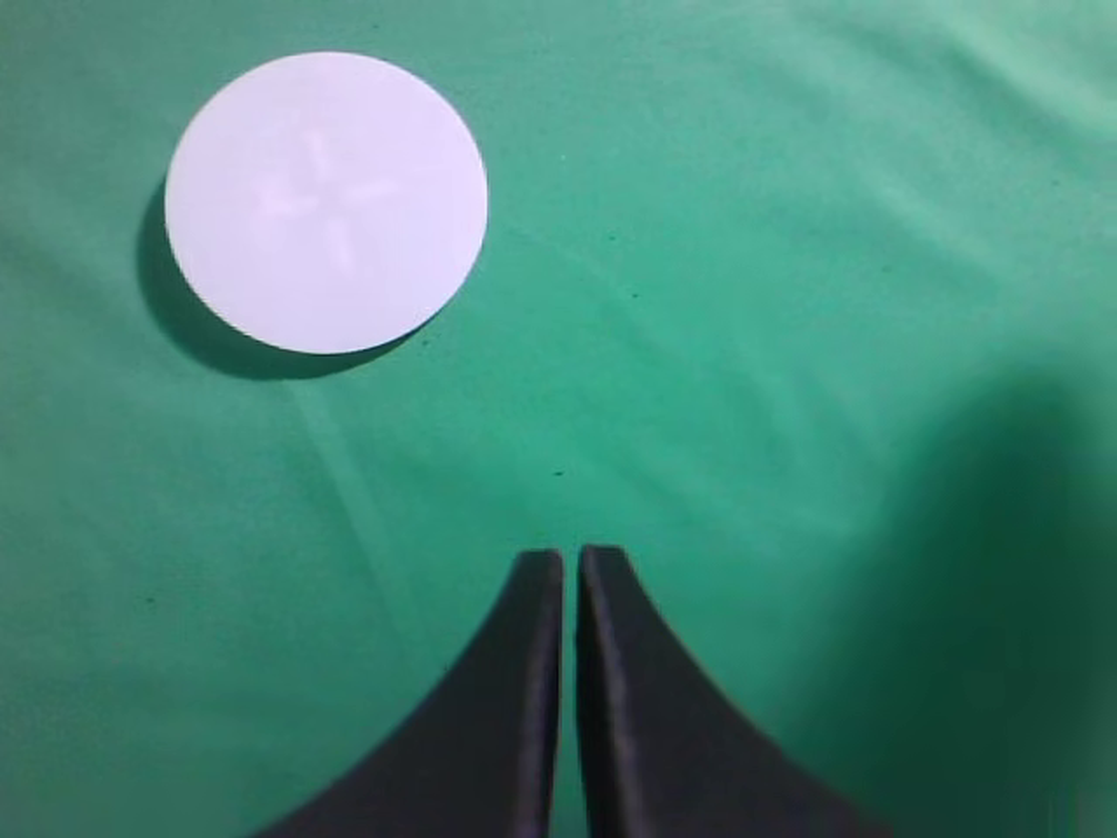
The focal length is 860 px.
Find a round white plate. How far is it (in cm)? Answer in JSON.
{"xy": [327, 203], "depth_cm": 32.6}
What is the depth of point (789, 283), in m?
0.314
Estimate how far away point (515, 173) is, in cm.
33.0
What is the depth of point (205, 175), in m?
0.326
